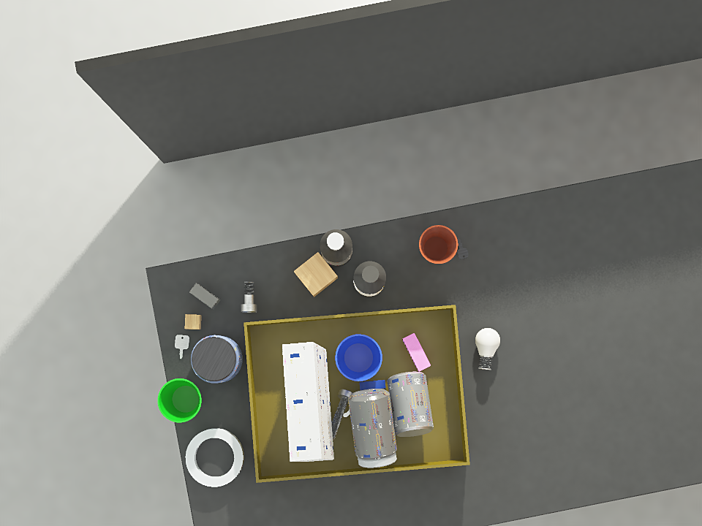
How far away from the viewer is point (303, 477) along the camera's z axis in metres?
2.494

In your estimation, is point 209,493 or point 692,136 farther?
point 692,136

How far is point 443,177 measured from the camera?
3.357m

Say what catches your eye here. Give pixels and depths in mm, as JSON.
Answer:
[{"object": "cube", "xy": [192, 321], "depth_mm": 2563}]

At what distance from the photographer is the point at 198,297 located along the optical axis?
2.558 meters

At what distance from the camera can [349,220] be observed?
3350 mm

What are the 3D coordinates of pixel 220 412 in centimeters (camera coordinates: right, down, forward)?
(-25.2, 28.8, 257.8)

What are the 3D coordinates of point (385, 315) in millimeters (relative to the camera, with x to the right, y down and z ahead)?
(67, 101, 2588)

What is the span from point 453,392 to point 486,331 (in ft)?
0.452

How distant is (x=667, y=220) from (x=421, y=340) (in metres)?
0.532

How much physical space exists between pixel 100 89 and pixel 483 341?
33.72 inches

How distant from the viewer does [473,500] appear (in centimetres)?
256.4

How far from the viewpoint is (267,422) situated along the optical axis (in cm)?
257.3

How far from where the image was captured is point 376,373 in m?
2.580

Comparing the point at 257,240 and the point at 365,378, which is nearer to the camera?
the point at 365,378

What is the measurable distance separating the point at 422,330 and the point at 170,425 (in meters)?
0.973

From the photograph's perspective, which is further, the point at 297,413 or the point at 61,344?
the point at 61,344

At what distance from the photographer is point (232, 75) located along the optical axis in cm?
255.3
